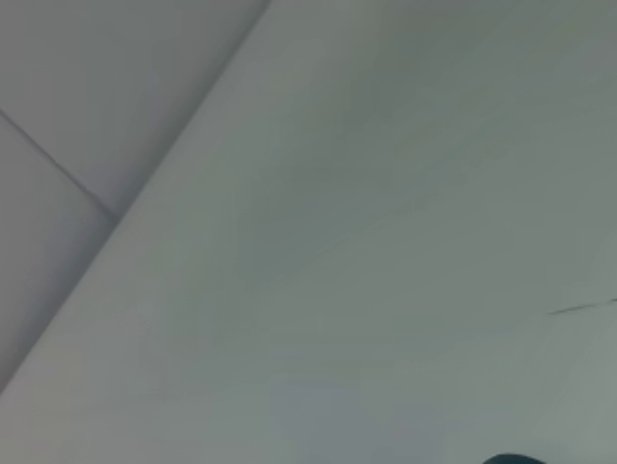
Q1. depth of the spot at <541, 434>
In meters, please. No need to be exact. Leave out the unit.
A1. 0.43

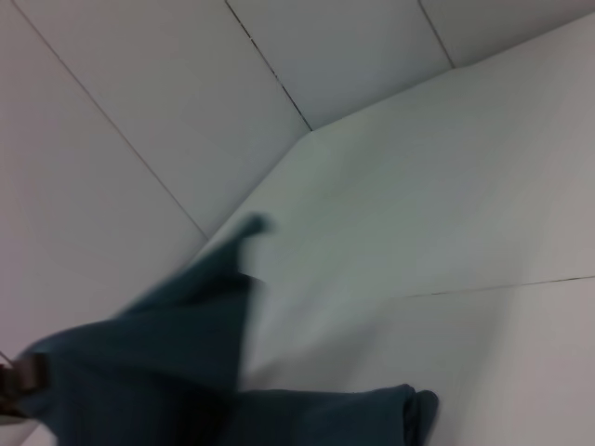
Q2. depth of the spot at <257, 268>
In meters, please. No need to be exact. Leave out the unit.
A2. 0.80

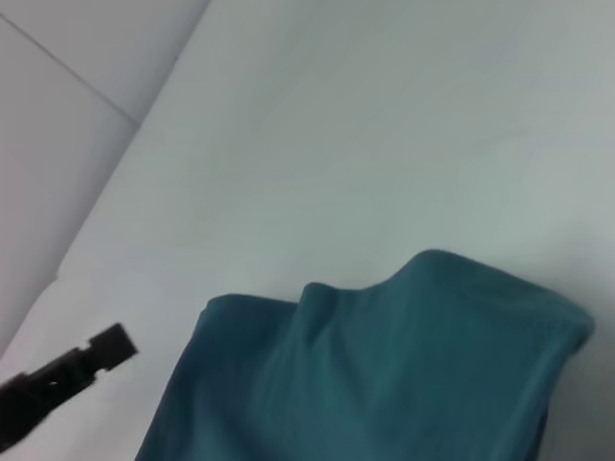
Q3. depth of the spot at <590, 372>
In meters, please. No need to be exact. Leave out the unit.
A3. 0.30

